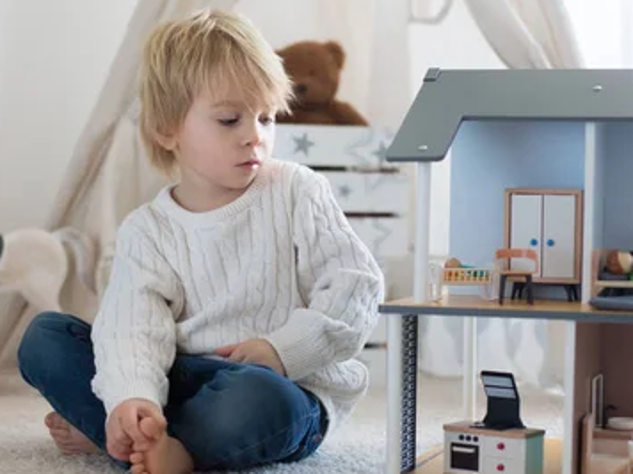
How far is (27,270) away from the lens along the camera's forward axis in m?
2.38

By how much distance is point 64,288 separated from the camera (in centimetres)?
249

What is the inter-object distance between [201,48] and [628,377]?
683 mm

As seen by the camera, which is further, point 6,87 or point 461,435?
point 6,87

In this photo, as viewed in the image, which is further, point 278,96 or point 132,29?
point 132,29

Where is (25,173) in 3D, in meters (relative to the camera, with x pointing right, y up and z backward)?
(-0.61, 0.13, -2.78)

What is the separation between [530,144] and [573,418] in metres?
0.45

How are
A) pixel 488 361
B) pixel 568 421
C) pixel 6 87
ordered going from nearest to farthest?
pixel 568 421, pixel 488 361, pixel 6 87

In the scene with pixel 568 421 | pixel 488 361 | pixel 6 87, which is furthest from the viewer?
pixel 6 87

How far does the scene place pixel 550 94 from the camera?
1.56 metres

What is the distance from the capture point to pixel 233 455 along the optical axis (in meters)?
1.55

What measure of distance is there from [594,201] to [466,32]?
0.93m

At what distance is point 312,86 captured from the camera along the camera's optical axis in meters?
2.37

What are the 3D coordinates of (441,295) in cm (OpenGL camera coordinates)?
(15, -7, -162)

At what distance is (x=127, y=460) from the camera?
156 cm

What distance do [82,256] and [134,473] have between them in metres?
0.99

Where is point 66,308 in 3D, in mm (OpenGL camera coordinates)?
(-470, -134, -2515)

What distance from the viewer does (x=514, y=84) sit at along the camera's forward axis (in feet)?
5.23

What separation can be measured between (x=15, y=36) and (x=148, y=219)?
1181 millimetres

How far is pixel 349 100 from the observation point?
2417 mm

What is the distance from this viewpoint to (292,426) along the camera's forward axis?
61.1 inches

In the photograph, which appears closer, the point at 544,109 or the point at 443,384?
the point at 544,109

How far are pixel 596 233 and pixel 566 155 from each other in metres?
0.20
